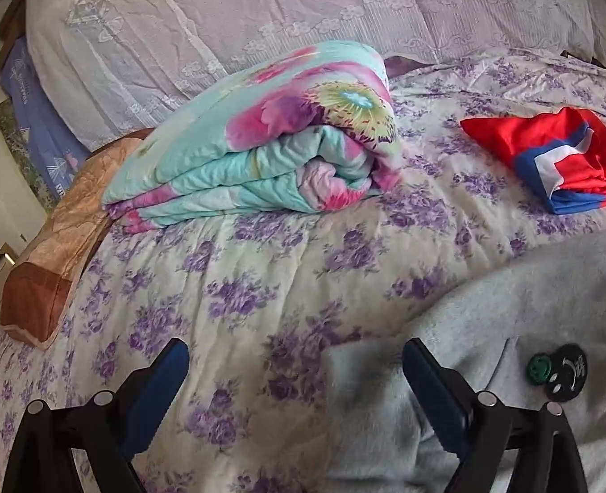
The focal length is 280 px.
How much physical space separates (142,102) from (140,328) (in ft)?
2.15

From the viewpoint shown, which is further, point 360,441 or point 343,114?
point 343,114

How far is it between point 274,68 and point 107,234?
1.275 ft

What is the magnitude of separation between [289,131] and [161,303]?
0.678 feet

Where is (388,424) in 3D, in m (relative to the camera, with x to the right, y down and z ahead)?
(0.037, 0.074, 0.094)

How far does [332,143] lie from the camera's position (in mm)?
232

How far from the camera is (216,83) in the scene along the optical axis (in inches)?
19.85

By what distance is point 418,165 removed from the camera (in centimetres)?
28.4

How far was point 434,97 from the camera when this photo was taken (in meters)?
0.41

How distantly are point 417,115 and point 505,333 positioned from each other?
374mm

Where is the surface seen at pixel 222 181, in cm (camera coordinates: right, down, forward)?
(-9.0, -7.4, 29.2)

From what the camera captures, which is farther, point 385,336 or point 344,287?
point 344,287

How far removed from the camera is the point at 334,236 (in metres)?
0.24

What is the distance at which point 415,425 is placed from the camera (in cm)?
9.4

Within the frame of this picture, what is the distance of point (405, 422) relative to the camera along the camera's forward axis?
0.311ft

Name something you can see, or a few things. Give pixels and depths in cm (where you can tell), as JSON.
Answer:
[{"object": "brown pillow", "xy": [52, 264]}, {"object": "folded floral quilt", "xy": [262, 148], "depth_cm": 26.2}]

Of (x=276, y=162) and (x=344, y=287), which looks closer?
(x=344, y=287)

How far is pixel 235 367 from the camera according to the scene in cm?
17.8
